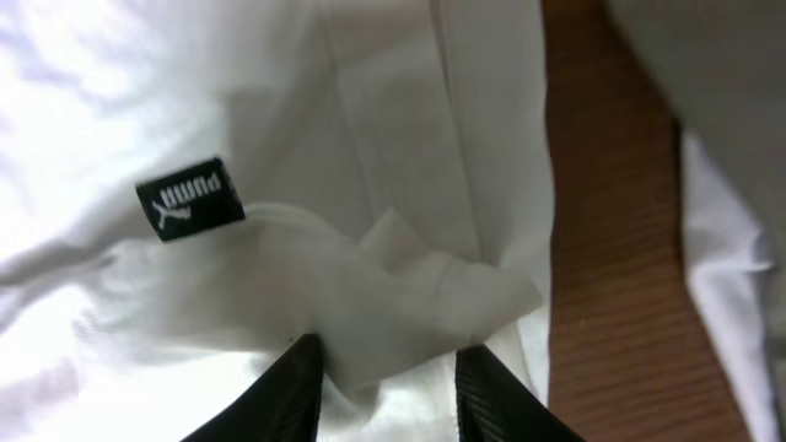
How far does the small black cloth label extend at its longest? Roughly is fine. Say it as you would aloud. -> two centimetres
Would you say the small black cloth label is wider than 3.5 centimetres? -> nope
How far back from the lens is the small black cloth label? Roughly is fine. Say it as you would aloud. -> ten centimetres
